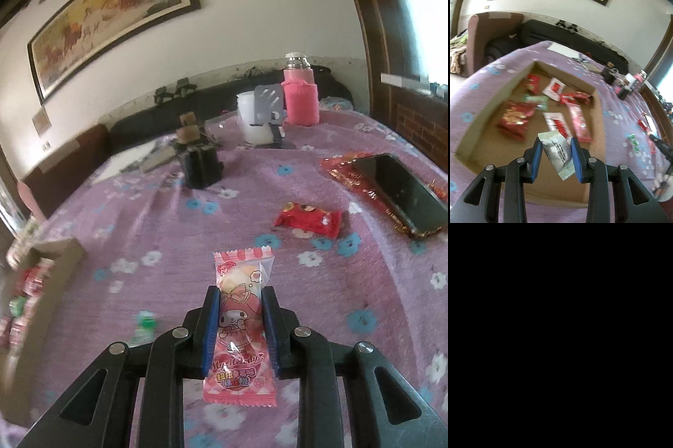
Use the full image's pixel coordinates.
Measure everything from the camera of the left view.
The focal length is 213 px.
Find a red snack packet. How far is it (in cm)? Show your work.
Pixel: (309, 219)
Opposite edges: (305, 232), (312, 206)
Span in pixels = sqrt((312 - 305)**2 + (232 - 206)**2) = 27 px
Real span ~ 2.7 cm
Distance from the camera = focal length * real span / span in pixels = 213 * 2.7 / 27 = 21.3 cm
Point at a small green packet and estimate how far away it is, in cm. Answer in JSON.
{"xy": [145, 324], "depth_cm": 16.5}
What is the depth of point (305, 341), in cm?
7.0
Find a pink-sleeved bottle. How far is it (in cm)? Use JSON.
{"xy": [300, 93], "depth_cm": 37.2}
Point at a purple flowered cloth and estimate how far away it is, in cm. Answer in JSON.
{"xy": [171, 227], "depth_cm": 25.5}
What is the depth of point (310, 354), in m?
0.06
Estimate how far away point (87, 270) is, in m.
0.24
